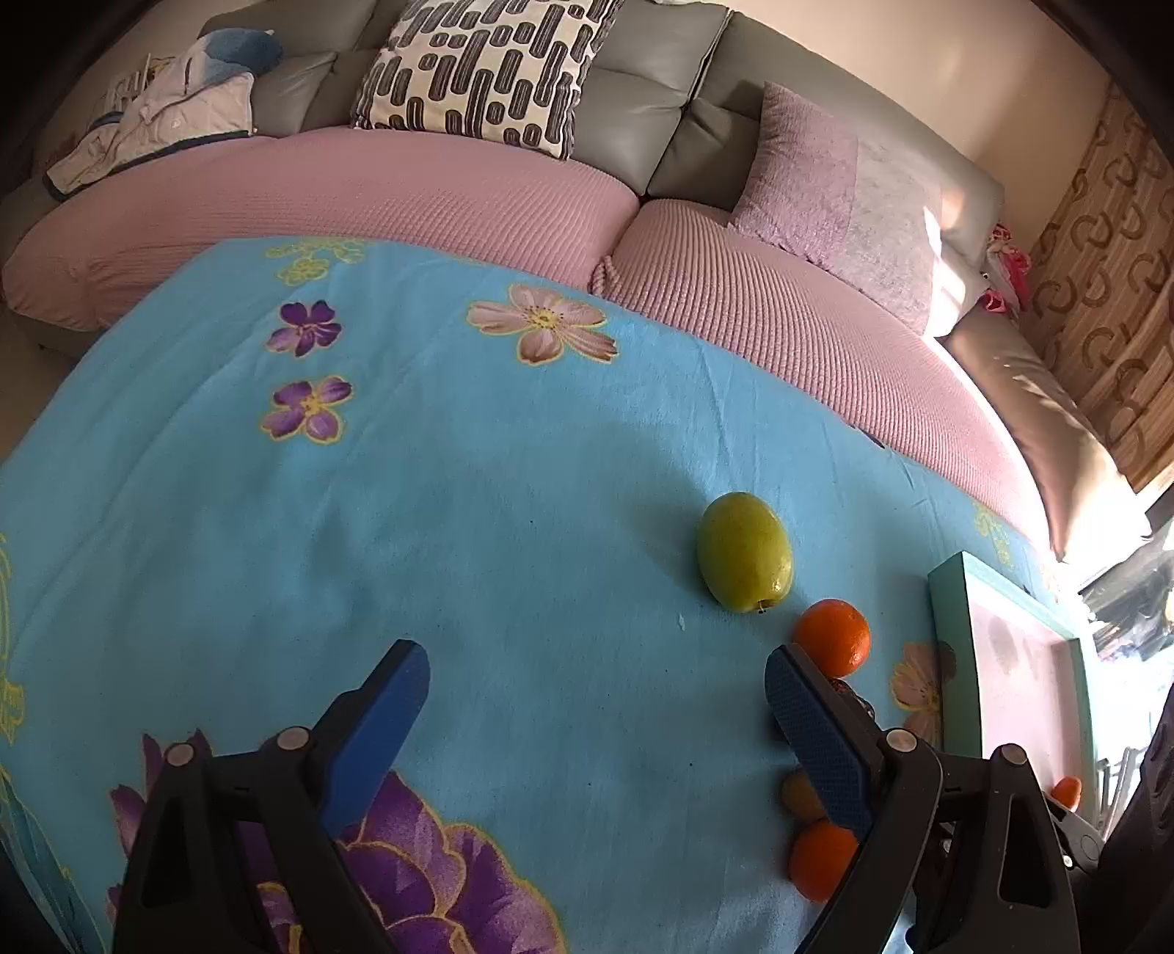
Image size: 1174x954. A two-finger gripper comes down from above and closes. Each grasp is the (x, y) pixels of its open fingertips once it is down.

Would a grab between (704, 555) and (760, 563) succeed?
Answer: No

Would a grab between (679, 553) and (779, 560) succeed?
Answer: Yes

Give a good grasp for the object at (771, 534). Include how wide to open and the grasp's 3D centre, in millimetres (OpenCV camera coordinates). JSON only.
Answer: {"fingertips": [[731, 481], [737, 660]], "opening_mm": 88, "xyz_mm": [60, 18, 184]}

